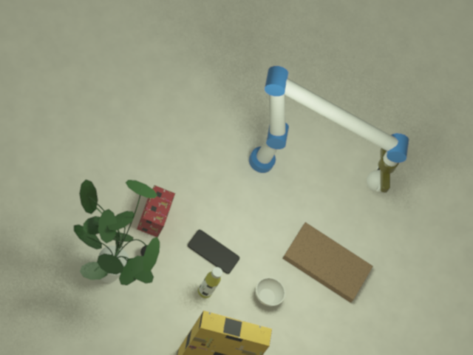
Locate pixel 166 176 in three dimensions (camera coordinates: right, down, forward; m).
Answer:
(-0.214, -0.003, 5.466)

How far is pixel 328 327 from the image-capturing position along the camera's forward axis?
17.641 ft

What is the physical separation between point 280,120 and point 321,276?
49.4cm

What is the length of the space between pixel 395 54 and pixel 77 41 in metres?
1.084

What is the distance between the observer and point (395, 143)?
5366 mm

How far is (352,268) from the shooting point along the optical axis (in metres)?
5.470

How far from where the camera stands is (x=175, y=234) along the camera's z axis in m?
5.378

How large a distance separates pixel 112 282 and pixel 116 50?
810mm

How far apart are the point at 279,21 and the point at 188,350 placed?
1.316m

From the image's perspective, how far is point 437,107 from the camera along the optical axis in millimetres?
5890

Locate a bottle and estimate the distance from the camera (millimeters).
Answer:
(210,282), 5221 millimeters

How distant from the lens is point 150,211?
530.0 centimetres

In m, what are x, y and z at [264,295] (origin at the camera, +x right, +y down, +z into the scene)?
(0.086, 0.355, 5.362)

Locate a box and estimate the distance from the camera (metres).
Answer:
(156, 211), 5.306 metres

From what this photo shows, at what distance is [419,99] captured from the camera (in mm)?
5884

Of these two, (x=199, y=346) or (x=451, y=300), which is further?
(x=451, y=300)

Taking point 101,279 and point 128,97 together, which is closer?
point 101,279

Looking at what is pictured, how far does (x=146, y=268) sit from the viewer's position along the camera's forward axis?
4913 millimetres
